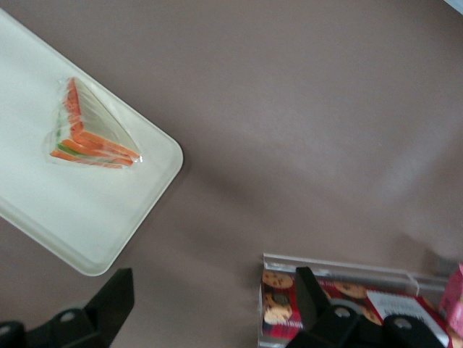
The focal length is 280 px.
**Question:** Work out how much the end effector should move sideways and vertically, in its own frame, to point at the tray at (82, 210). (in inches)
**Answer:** In the tool frame, pointing the fingers straight at the tray at (82, 210) calls for a shift of 9.2 inches to the left and 1.6 inches down.

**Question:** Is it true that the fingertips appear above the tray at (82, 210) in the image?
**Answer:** No.

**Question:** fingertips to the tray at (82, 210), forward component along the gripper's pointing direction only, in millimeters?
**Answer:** The tray at (82, 210) lies ahead of the gripper tips, along the gripper axis, by 283 millimeters.

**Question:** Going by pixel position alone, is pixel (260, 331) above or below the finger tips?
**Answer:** In the picture, pixel (260, 331) is below the finger tips.

